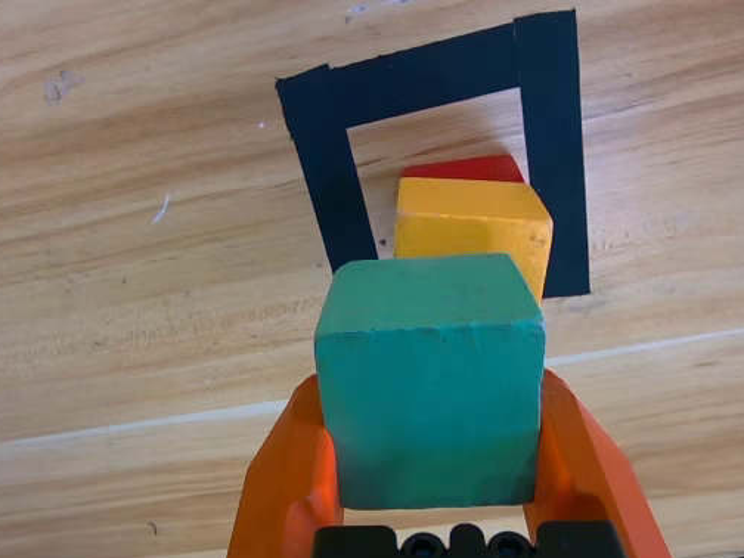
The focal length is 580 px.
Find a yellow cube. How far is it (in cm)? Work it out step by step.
Location: (446, 217)
Opposite edges: (397, 218), (549, 245)
Apparent span = √((549 - 397)² + (245 - 218)²) = 154 px
Physical span ≈ 3.9 cm
Distance from the camera = focal length · physical span / apparent span = 580 · 3.9 / 154 = 14.7 cm
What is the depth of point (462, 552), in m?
0.08
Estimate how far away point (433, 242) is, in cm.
14.6
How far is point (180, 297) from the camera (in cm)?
24.7
